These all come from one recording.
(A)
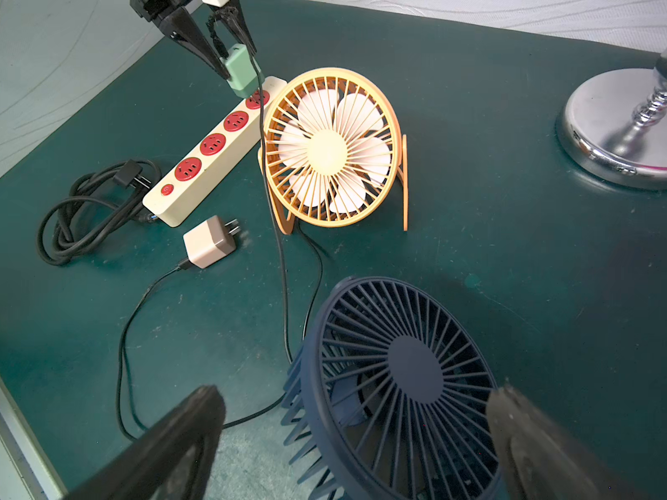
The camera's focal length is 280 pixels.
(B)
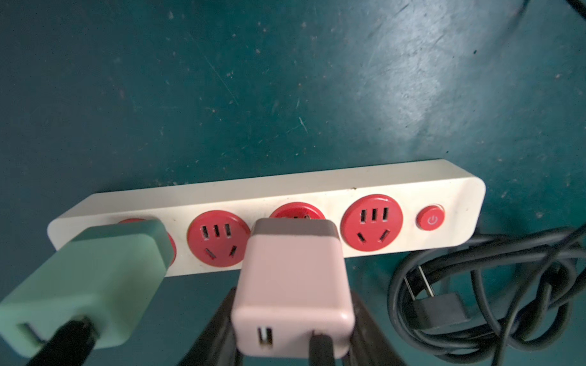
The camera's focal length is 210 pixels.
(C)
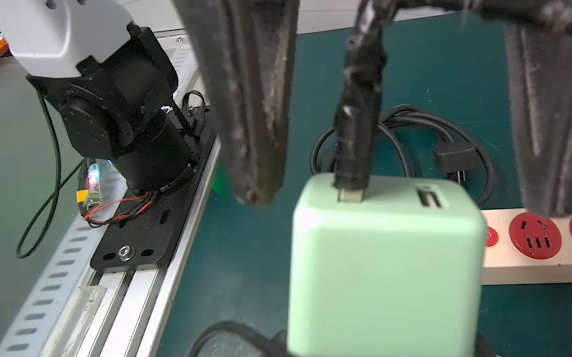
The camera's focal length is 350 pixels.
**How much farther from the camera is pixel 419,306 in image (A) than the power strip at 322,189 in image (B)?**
8.5 cm.

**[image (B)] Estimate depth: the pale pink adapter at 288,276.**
Approx. 7.7 cm.

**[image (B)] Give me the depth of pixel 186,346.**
Approx. 20.0 cm.

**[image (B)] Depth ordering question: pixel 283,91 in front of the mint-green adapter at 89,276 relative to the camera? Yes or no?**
No.

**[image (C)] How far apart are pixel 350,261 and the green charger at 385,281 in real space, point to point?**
Approx. 0.9 cm.

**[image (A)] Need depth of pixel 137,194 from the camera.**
Approx. 40.2 cm.

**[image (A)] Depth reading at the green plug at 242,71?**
Approx. 36.0 cm.

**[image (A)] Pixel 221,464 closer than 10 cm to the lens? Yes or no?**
No.

